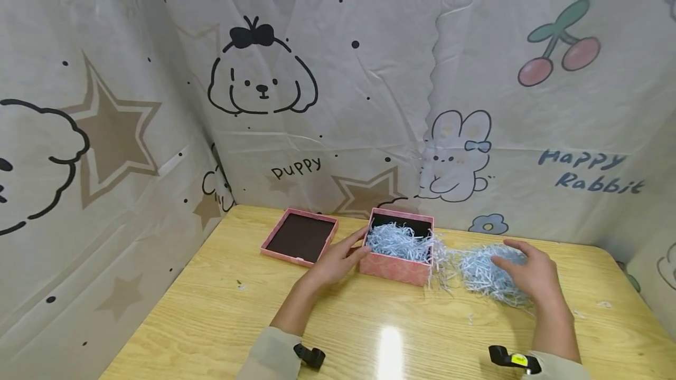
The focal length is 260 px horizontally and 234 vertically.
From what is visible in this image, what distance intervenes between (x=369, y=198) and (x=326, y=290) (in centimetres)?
27.2

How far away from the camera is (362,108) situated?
0.53 m

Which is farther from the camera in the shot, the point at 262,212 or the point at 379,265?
the point at 262,212

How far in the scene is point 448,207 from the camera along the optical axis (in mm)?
663

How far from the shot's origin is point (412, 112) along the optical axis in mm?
524

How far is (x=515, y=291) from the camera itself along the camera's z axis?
0.54 metres

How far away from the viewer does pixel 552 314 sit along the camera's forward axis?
40.1 centimetres

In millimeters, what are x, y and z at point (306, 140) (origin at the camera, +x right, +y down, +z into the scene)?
(-75, -131, 605)

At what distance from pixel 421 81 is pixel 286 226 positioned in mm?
496

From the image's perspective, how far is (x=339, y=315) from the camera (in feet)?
1.74

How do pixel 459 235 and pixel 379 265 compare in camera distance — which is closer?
pixel 379 265

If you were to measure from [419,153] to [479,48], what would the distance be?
0.753 feet

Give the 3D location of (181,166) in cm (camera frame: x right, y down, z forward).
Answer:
(-34.9, -6.1, 57.7)

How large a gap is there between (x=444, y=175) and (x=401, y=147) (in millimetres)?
132

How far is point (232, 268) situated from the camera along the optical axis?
24.41 inches

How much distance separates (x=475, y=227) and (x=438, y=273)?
193 millimetres

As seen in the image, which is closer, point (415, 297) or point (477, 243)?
point (415, 297)

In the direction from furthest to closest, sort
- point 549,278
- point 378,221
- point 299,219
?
point 299,219
point 378,221
point 549,278

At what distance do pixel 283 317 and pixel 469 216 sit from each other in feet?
1.69

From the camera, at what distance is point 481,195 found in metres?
0.63

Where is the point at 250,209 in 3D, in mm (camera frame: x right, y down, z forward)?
(-267, 63, 785)

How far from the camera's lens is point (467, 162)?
1.912 feet

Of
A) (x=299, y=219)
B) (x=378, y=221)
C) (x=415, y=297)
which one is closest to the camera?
(x=415, y=297)
